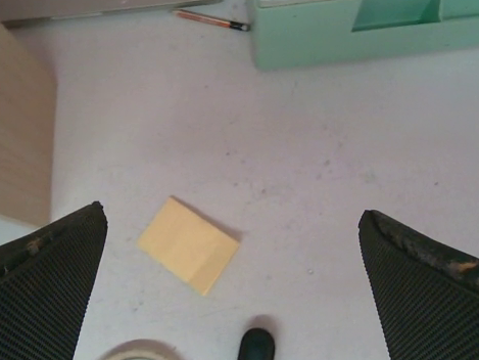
(1) narrower than 7 cm, the yellow note?
Solution: Yep
(2) How far into the scene is the yellow note, counting from the camera? I need it in cm. A rough figure will do.
Solution: 35 cm
(3) depth of the green organizer
I need it in cm. A rough figure will do.
Solution: 37 cm
